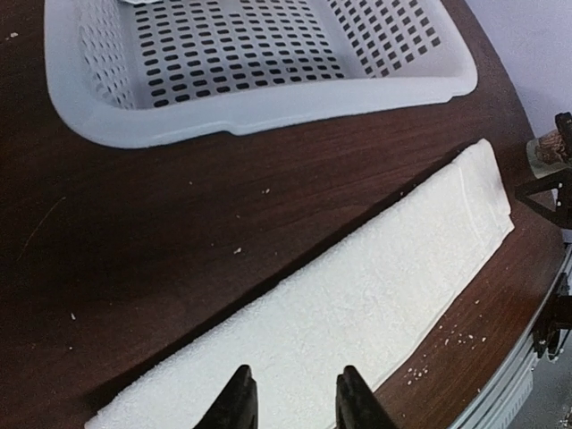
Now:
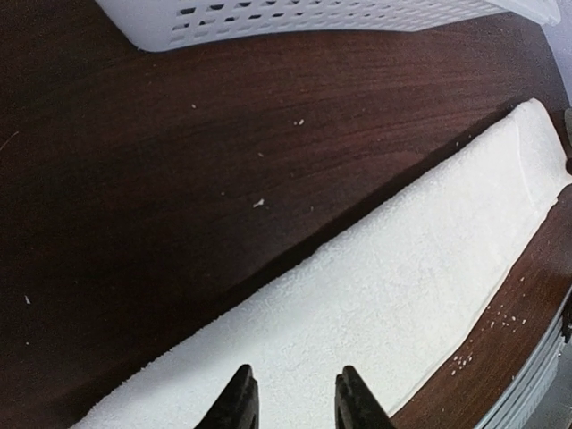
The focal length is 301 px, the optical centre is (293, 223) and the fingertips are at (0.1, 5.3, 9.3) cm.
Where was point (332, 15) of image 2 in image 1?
[290, 108]
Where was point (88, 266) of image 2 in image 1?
[120, 293]
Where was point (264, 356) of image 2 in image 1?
[241, 359]
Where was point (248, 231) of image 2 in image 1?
[230, 270]
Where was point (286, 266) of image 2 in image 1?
[256, 295]
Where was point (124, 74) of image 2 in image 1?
[140, 159]
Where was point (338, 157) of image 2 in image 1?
[295, 215]
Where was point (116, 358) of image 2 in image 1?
[137, 359]
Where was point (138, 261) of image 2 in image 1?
[154, 290]
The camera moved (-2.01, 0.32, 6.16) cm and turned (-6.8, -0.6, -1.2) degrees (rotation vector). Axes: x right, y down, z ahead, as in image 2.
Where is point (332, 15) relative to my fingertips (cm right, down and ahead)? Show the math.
Match in image 1: (290, 108)
Lens distortion: too large to triangulate
Depth ≈ 12.3 cm
Right of the camera ≈ 1.9 cm
Down from the camera ≈ -10.2 cm
Offset = (right, down, depth) − fingertips = (1.9, -10.2, 12.3) − (0.1, 5.3, 9.3) = (1.8, -15.5, 3.0) cm
Would the fingertips close on that exact spot? no
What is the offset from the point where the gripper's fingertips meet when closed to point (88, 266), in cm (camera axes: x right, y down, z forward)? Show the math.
Match in image 1: (120, 293)
Lens distortion: large, but it mostly cancels out here
With the camera's turn undone = (120, 293) rotated by (6.8, 0.6, 1.2) degrees = (126, 252)
Disparity in x = 126 − 88 = 38 px
Pixels from centre = 126 − 293 = -167 px
Depth = (focal length × move right − pixels from centre × move ahead) / disparity = (301 × (-2.01) − (-167) × 6.16) / 38 = (-605.01 − (-1028.72)) / 38 = 423.71 / 38 = 11.2 cm
Right of the camera ≈ -9.1 cm
Down from the camera ≈ 1.9 cm
Offset = (right, down, depth) − fingertips = (-9.1, 1.9, 11.2) − (0.1, 5.3, 9.3) = (-9.2, -3.4, 1.9) cm
Would the fingertips close on that exact spot? no
